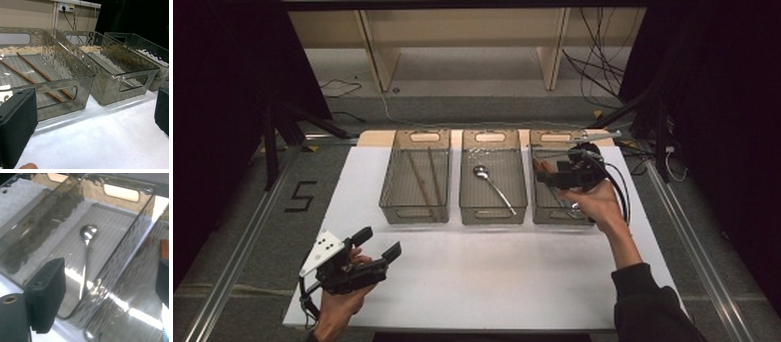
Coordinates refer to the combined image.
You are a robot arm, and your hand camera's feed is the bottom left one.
far object point (68, 333) vs the knife blade at (168, 328): point (68, 333)
nearer to lens (point (9, 207) / point (82, 305)): point (82, 305)
point (19, 214) distance from viewpoint: 16.9 inches
shallower of point (112, 293) and point (145, 223): point (112, 293)
range to point (115, 255): 8.0 inches
the knife blade at (168, 328) to point (82, 305) dist: 4.9 inches
